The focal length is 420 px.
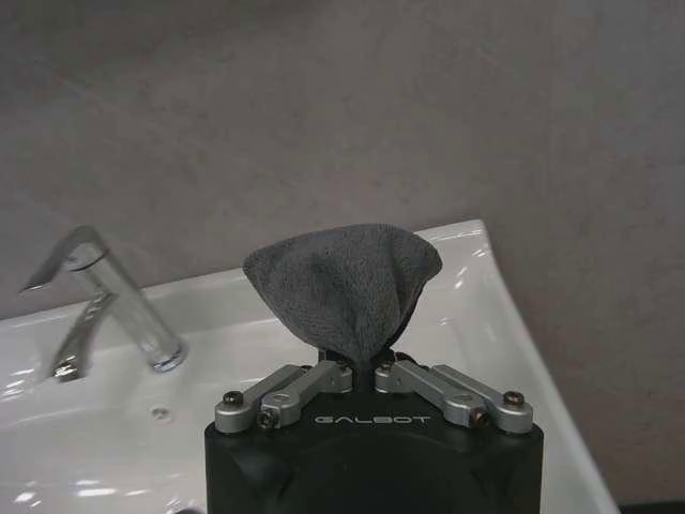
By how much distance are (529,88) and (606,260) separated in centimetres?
23.8

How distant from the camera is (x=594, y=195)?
44.0cm

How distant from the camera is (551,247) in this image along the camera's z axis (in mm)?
479

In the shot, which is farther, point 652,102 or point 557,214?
point 557,214

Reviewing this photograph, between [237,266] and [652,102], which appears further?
[237,266]

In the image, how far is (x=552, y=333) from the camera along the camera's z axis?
55.1 centimetres

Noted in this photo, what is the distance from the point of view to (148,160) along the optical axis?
42.5cm

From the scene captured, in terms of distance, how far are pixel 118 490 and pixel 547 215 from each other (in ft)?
1.87

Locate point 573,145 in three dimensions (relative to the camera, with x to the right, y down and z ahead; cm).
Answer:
(23.6, -11.6, 41.0)

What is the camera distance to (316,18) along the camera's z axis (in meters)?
0.35

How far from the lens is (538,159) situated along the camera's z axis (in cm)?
41.9

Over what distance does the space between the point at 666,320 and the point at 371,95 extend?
48.6 cm

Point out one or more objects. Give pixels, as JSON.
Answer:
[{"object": "dark grey towel", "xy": [345, 287]}]

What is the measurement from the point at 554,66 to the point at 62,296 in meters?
0.60

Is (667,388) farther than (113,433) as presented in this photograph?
Yes

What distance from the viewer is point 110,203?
1.486 ft

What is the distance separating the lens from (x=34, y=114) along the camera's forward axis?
0.40 m

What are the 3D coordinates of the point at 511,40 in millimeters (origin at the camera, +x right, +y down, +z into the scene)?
(153, -193, 359)
